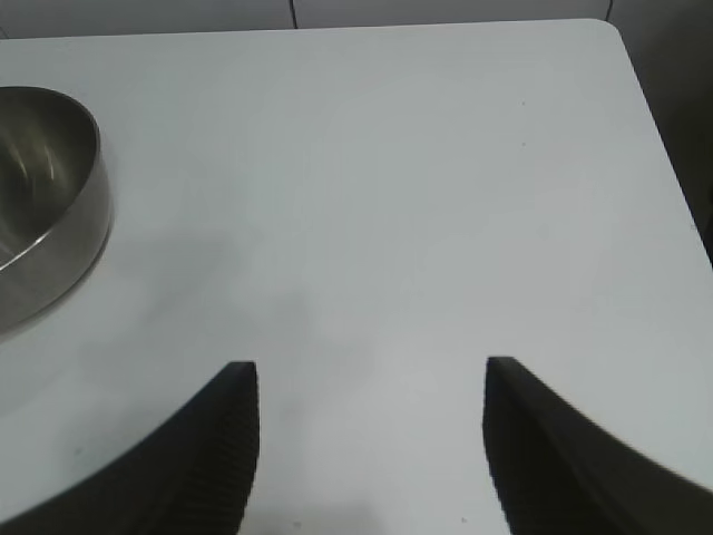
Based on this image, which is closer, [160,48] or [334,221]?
[334,221]

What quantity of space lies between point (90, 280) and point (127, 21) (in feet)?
1.217

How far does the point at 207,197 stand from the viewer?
0.448 m

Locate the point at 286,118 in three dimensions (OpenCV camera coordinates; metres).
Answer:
(-0.066, -0.122, 0.513)

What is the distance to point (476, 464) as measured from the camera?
0.309m

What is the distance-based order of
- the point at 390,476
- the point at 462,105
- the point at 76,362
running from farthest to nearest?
the point at 462,105 > the point at 76,362 > the point at 390,476

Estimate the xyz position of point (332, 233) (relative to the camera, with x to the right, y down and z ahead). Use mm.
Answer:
(-20, -16, 421)

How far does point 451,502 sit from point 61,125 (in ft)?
1.238

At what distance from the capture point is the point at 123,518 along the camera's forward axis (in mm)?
66

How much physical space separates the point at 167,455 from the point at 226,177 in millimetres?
399

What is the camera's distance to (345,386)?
0.340 metres

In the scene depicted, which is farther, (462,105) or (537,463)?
(462,105)

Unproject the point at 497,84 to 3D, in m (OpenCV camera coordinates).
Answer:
(0.129, -0.160, 0.538)

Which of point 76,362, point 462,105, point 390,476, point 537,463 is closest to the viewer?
point 537,463

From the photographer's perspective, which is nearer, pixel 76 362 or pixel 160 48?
pixel 76 362

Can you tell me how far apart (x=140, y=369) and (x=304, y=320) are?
103 mm

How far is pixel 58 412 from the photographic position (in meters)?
0.334

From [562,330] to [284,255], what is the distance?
192mm

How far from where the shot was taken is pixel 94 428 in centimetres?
32.7

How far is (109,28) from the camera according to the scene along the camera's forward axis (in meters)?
0.641

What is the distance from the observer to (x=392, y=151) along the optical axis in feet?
1.577

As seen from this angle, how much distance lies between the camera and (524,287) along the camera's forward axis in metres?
0.385

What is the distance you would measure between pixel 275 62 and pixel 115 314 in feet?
1.024
